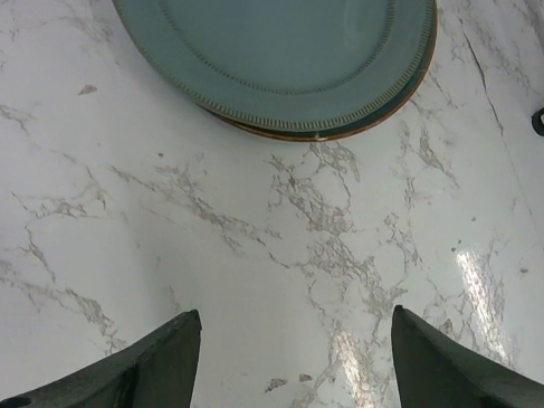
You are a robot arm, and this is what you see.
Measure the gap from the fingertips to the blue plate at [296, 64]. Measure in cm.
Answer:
roughly 21.3 centimeters
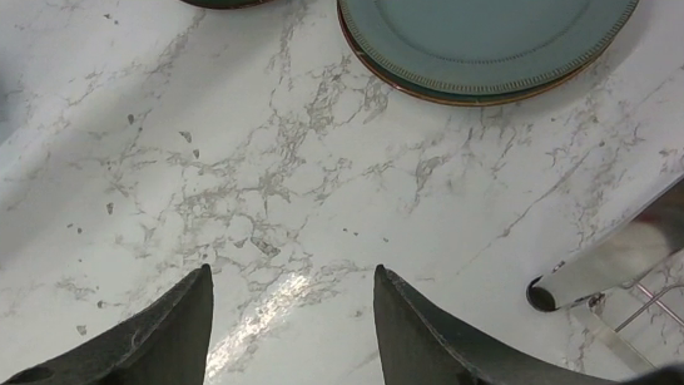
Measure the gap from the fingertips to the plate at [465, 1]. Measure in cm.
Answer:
roughly 32.1 centimeters
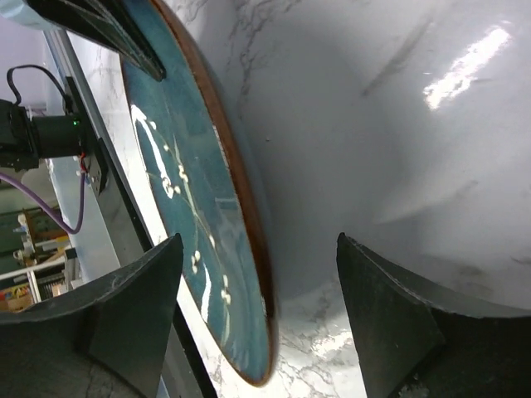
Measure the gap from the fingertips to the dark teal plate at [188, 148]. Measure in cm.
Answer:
roughly 10.1 centimeters
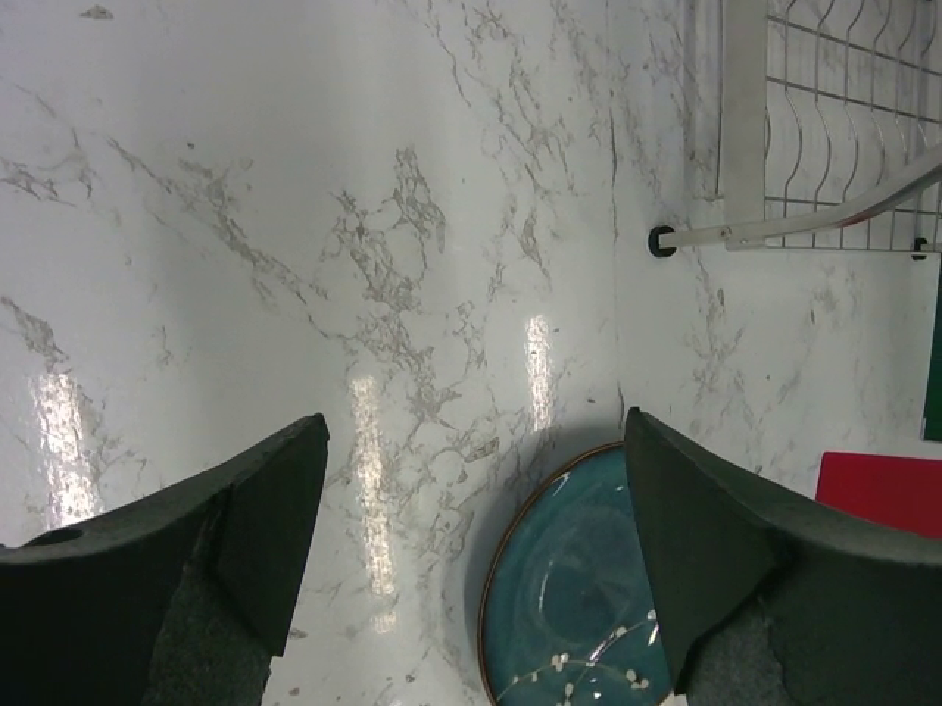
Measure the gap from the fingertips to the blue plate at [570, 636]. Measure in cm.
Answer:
roughly 31.7 centimeters
